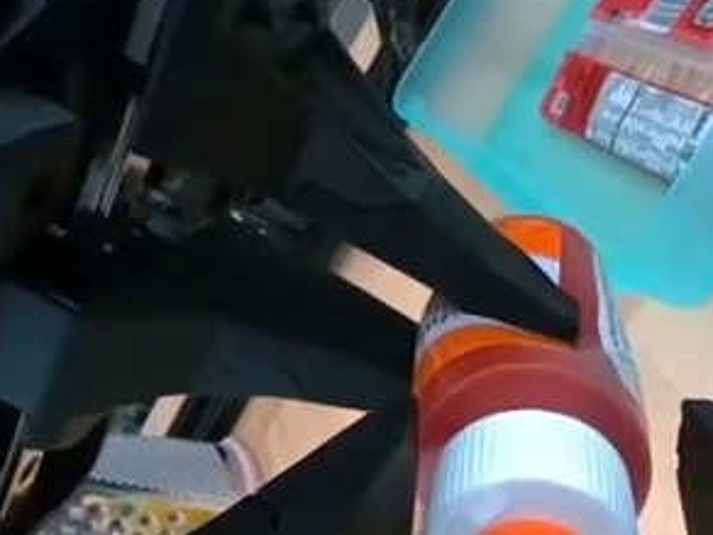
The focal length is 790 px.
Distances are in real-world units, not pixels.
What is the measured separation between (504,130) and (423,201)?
15.81 inches

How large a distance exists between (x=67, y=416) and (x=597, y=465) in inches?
3.41

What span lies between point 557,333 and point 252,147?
5.5 cm

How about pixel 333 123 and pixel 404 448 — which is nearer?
pixel 404 448

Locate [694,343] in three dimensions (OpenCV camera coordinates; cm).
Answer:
(15.0, 3.3, 33.2)

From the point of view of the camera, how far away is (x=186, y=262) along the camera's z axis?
14.8 centimetres

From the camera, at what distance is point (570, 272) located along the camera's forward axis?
0.143 m

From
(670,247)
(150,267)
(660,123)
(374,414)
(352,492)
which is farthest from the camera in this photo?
(660,123)

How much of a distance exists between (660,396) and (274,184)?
0.877 feet

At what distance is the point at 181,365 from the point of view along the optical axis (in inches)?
5.41

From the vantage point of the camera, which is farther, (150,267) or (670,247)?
(670,247)

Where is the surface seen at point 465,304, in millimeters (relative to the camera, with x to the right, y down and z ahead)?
(18, 6, 126)

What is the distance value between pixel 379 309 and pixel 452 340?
0.115 feet

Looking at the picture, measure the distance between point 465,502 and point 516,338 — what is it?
33 mm

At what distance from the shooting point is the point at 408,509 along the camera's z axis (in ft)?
0.309

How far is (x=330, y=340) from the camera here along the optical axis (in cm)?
14.0

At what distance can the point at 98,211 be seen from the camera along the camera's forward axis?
0.474 ft

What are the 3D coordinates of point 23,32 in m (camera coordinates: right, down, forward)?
(-0.045, -0.032, 0.117)

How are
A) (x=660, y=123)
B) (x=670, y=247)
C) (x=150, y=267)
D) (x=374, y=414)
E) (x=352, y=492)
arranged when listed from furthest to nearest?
1. (x=660, y=123)
2. (x=670, y=247)
3. (x=150, y=267)
4. (x=374, y=414)
5. (x=352, y=492)

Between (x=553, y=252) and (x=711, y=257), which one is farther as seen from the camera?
(x=711, y=257)

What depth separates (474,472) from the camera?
9.4 centimetres

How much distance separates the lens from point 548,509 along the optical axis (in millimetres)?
88

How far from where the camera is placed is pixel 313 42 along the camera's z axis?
13.8cm
